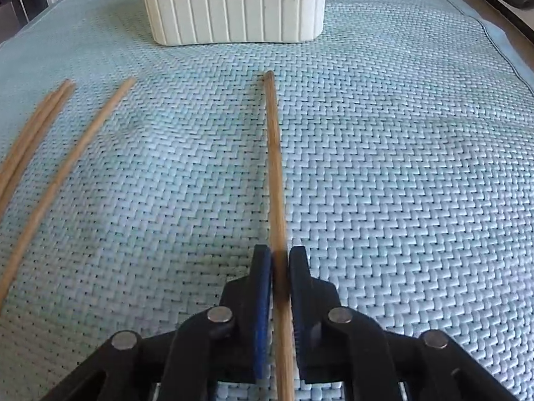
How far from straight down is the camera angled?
Approximately 33°
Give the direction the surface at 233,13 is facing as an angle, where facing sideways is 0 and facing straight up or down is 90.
Approximately 0°
